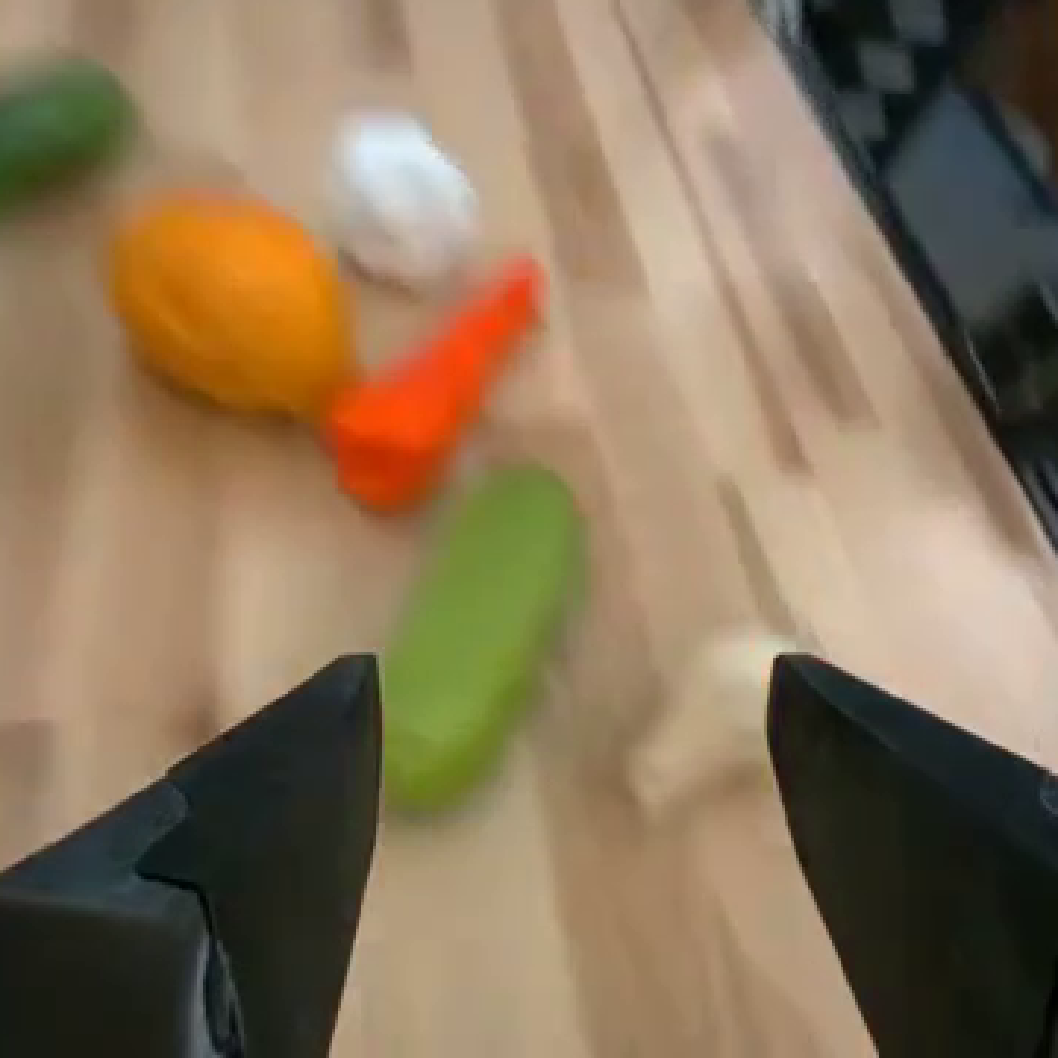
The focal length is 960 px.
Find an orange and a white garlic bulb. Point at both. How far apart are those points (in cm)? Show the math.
Orange: at (227, 295), depth ≈ 28.7 cm
White garlic bulb: at (404, 204), depth ≈ 35.6 cm
Gap in the image plane ≈ 7.0 cm
Depth gap = 35.6 − 28.7 = 6.9 cm
Total distance = √(gap in the image plane² + depth gap²) = √(7.0² + 6.9²) = 9.8 cm
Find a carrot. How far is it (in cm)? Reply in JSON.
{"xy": [404, 412], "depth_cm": 30.0}
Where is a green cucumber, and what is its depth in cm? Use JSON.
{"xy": [4, 142], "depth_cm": 34.0}
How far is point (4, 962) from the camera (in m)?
0.039
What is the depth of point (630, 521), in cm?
33.9
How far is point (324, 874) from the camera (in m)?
0.082
